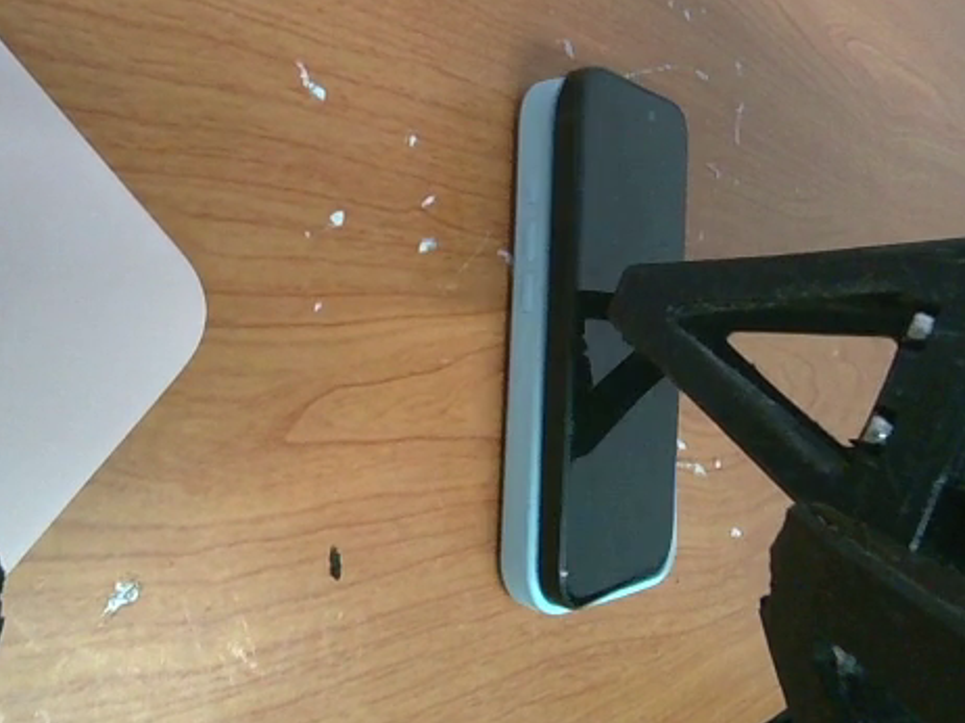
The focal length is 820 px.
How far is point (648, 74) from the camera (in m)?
0.290
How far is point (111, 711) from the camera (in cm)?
14.9
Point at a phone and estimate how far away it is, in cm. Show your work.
Pixel: (600, 161)
Edges: (586, 603), (602, 69)
Span in the image = √((602 - 586)² + (603 - 69)²) = 534 px
Actual span ≈ 14.7 cm
Distance = focal length · actual span / span in the image = 820 · 14.7 / 534 = 22.6 cm
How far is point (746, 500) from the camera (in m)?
0.324
